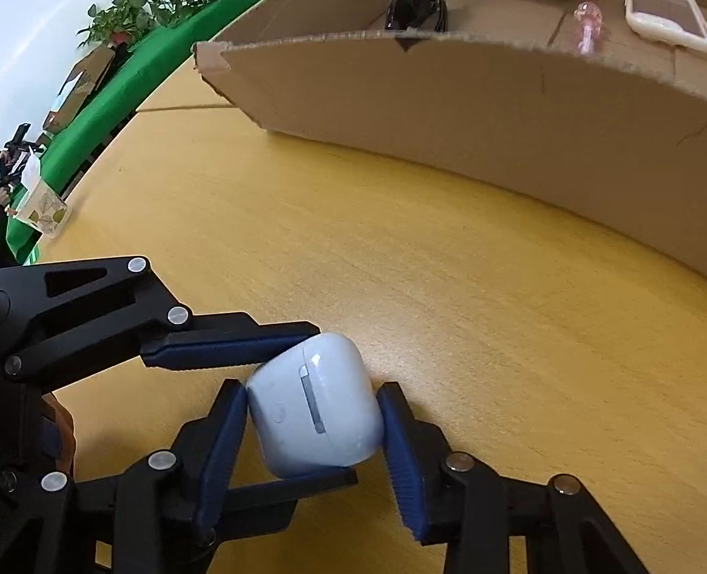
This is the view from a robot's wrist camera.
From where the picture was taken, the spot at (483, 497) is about 6.4cm away.
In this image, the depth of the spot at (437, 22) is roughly 22.1cm.
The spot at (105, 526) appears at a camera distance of 5.5cm.
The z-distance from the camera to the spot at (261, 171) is 23.1cm.
